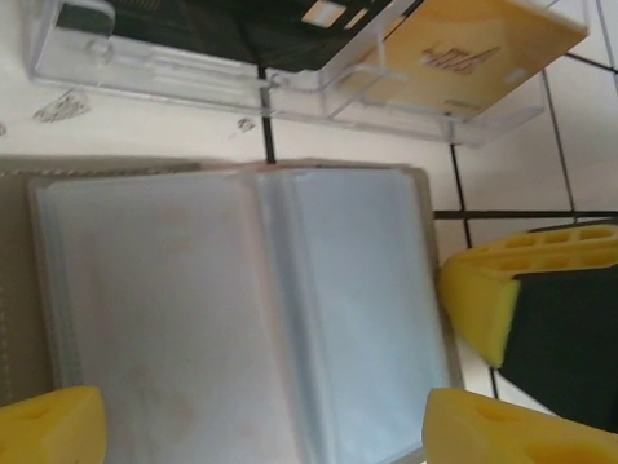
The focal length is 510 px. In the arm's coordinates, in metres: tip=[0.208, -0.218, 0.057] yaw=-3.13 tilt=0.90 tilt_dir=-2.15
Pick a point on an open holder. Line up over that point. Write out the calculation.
Open holder: pixel (184, 326)
Spot straight below the gripper: (172, 397)
Offset right in the image ≈ 0.002 m
Offset up in the image ≈ 0.017 m
Image right, in the arm's axes = (cos(yaw), sin(yaw)) = (cos(-3.13), sin(-3.13)) = (-1.000, -0.012)
Image up, in the arm's axes = (-sin(yaw), cos(yaw)) = (0.012, -1.000)
Move = offset right × image right + offset up × image up = 0.002 × (-1.000, -0.012) + 0.017 × (0.012, -1.000) = (-0.002, -0.017) m
Goal = tip + move = (0.208, -0.218) + (-0.002, -0.017) = (0.206, -0.235) m
Length of the move = √((-0.002)² + (-0.017)²) = 0.017 m
Lined up before the move (within 0.02 m)? 0.017 < 0.02, so yes
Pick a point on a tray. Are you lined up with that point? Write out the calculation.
Tray: pixel (145, 73)
Spot straight below the gripper: (172, 397)
Offset right in the image ≈ -0.010 m
Offset up in the image ≈ 0.088 m
Image right, in the arm's axes = (cos(yaw), sin(yaw)) = (cos(-3.13), sin(-3.13)) = (-1.000, -0.012)
Image up, in the arm's axes = (-sin(yaw), cos(yaw)) = (0.012, -1.000)
Move = offset right × image right + offset up × image up = -0.010 × (-1.000, -0.012) + 0.088 × (0.012, -1.000) = (0.011, -0.088) m
Goal = tip + move = (0.208, -0.218) + (0.011, -0.088) = (0.219, -0.306) m
Length of the move = √(0.011² + (-0.088)²) = 0.089 m
Lined up (within 0.02 m)? 0.089 ≥ 0.02, so no
